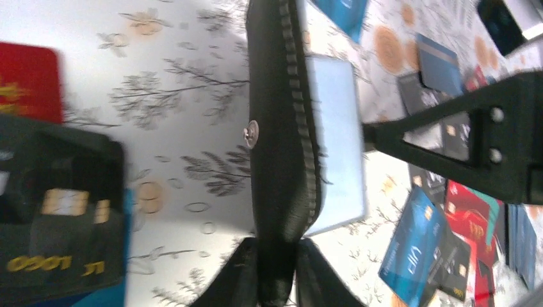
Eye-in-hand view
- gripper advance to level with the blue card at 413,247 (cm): 10
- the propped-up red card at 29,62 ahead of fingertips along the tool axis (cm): 3
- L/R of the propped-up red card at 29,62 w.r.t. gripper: left
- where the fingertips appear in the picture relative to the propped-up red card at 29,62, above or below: below
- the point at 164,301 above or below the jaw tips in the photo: below
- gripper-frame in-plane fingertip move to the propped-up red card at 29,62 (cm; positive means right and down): -9, -6
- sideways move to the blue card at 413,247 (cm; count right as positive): 11
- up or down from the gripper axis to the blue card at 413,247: down
